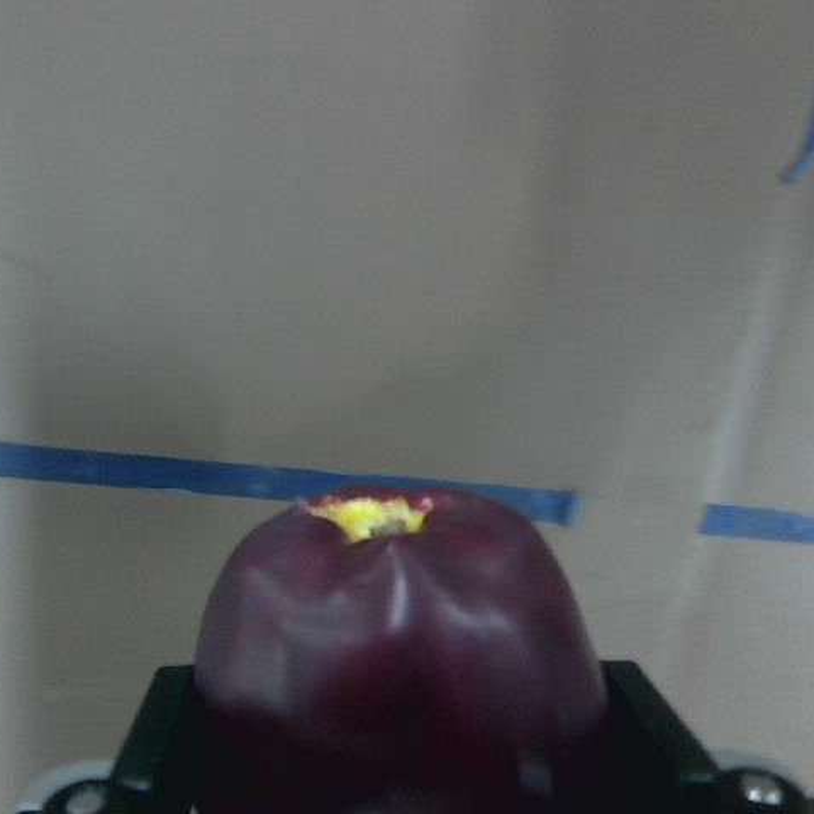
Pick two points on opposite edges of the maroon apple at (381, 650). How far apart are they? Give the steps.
True size ≈ 7.6 cm
Edge pixels: (197, 650), (592, 650)
Apparent size = 592 - 197 = 395 px
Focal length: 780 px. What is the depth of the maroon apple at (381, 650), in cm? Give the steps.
Distance = focal length · true size / apparent size = 780 · 7.6 / 395 = 15.0 cm
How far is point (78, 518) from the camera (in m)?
0.21
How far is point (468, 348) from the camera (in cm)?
20.8
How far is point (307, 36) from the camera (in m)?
0.19
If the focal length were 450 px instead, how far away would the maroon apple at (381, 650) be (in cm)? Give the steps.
Distance = focal length · true size / apparent size = 450 · 7.6 / 395 = 8.7 cm
